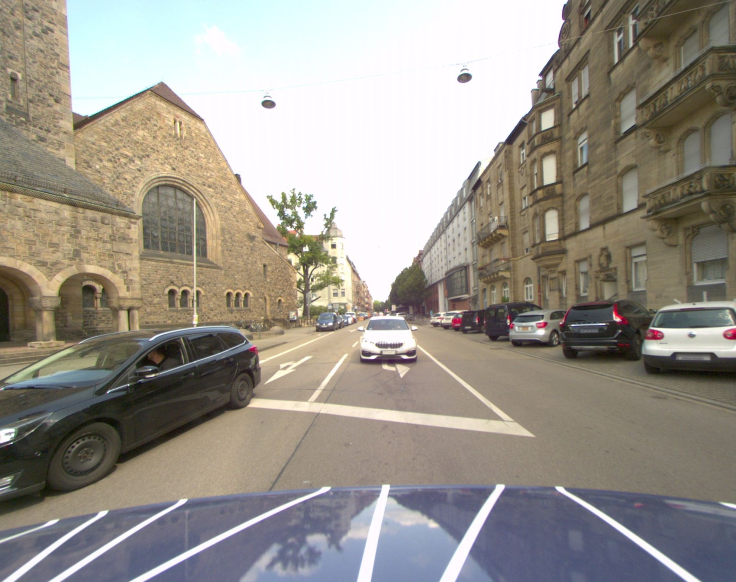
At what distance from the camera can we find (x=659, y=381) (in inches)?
261

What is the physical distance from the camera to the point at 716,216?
34.3 ft

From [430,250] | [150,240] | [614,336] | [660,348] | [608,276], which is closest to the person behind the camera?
[660,348]

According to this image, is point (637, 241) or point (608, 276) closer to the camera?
point (637, 241)

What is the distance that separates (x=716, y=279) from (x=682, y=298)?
1.19m

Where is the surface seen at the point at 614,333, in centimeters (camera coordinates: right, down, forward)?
(639, 111, 829)

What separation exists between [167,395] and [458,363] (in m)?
8.34

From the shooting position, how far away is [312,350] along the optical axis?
16602mm

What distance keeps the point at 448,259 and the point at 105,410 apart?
57.1 m

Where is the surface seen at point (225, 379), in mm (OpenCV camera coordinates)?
(-2290, 1459, 5572)

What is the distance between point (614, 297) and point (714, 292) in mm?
6366

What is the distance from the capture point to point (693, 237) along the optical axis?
1213cm

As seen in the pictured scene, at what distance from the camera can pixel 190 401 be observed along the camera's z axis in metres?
4.72

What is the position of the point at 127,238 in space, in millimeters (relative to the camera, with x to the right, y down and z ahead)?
(-11634, -2493, 17478)

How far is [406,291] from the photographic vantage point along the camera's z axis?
70.7 m

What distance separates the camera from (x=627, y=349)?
26.7ft

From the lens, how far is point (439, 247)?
217 feet

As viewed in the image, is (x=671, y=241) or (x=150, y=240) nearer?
(x=671, y=241)

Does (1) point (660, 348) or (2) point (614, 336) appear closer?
(1) point (660, 348)

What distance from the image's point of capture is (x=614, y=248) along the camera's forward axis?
53.3 feet

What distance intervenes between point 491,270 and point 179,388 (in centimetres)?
3350

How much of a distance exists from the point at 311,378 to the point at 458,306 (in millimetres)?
45064

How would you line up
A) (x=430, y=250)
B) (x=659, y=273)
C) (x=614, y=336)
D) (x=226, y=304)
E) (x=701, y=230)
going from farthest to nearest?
1. (x=430, y=250)
2. (x=226, y=304)
3. (x=659, y=273)
4. (x=701, y=230)
5. (x=614, y=336)
